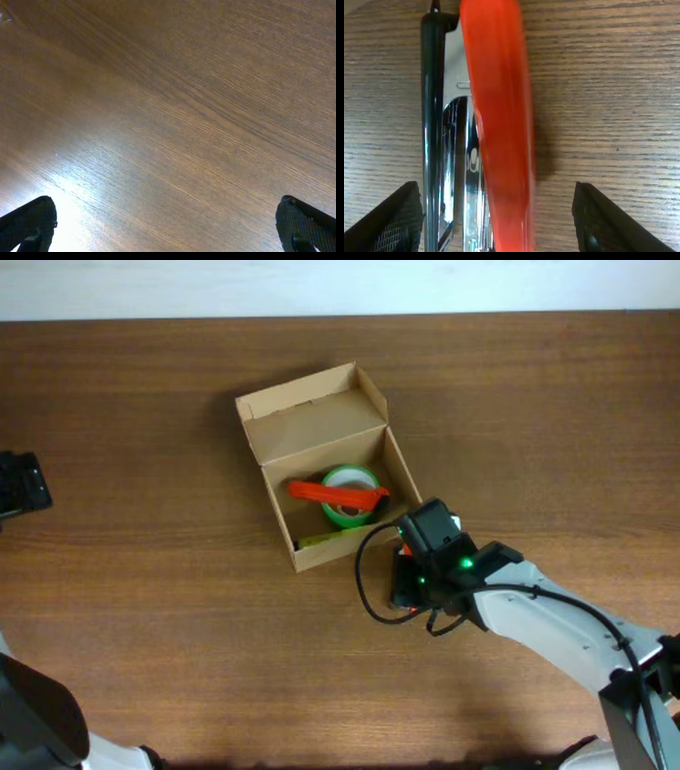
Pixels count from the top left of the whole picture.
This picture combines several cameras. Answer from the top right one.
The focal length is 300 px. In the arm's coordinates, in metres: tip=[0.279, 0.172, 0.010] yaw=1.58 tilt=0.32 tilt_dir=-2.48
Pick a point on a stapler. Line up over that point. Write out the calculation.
Stapler: pixel (495, 107)
Where the gripper would land: (498, 195)
Offset right in the image ~ -0.002 m
Offset up in the image ~ 0.029 m
Image right, in the arm's axes = (cos(yaw), sin(yaw)) = (cos(1.58), sin(1.58)) = (-0.009, 1.000)
Image up, in the arm's axes = (-sin(yaw), cos(yaw)) = (-1.000, -0.009)
Move = offset right * image right + offset up * image up = -0.002 * (-0.009, 1.000) + 0.029 * (-1.000, -0.009) = (-0.029, -0.002) m
New position = tip + move = (0.279, 0.172) + (-0.029, -0.002) = (0.250, 0.170) m
Distance to move = sqrt((-0.029)**2 + (-0.002)**2) = 0.029 m
Lined up already (within 0.02 m)? 0.029 >= 0.02, so no
